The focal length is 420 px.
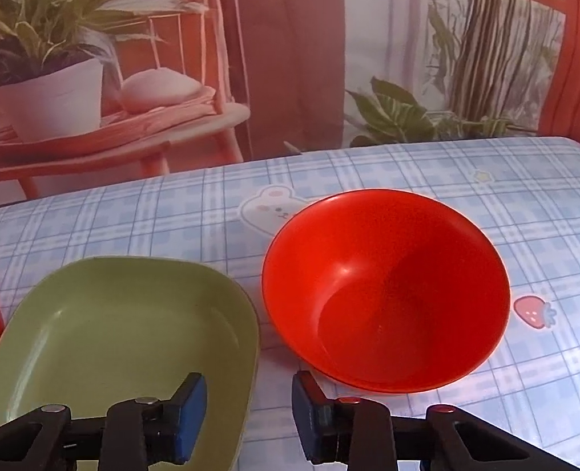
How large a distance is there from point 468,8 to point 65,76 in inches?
17.76

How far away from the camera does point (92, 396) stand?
0.20m

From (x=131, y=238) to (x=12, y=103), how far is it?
0.28m

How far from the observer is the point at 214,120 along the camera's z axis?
48.2cm

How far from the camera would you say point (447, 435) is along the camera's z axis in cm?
7.3

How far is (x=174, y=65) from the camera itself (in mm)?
422

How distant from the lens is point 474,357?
0.17 meters

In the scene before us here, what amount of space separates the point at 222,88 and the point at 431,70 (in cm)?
24.7

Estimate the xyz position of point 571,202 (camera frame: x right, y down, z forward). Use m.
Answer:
(0.236, -0.033, 0.298)

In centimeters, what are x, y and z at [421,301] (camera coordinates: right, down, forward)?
(7.6, 3.7, 23.4)

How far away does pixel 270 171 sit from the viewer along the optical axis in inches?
13.31

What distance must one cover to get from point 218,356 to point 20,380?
4.45 inches

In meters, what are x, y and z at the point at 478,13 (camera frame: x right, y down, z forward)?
(0.221, -0.260, 0.409)

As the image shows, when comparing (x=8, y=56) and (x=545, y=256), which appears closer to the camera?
(x=545, y=256)

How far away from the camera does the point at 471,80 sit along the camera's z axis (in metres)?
0.48

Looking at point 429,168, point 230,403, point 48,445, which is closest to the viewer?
point 48,445

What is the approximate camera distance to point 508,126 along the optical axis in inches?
20.47

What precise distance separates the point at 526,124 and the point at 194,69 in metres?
0.44

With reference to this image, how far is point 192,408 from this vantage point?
9.2cm

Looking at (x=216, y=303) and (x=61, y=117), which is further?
(x=61, y=117)

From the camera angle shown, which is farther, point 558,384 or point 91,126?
point 91,126

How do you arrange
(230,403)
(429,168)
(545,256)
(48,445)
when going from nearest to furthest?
(48,445), (230,403), (545,256), (429,168)
